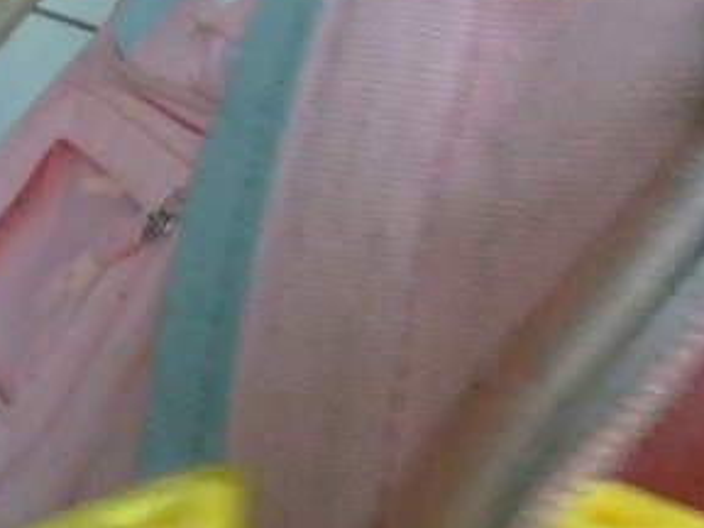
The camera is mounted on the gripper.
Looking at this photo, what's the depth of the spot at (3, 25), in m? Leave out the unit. 0.539
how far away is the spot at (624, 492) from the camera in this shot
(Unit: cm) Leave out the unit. 8.5
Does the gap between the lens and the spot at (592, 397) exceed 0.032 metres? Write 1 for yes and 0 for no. 1
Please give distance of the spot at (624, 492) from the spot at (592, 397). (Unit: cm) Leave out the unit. 1.3
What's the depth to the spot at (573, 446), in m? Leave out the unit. 0.077
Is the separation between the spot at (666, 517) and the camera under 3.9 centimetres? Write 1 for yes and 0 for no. 0
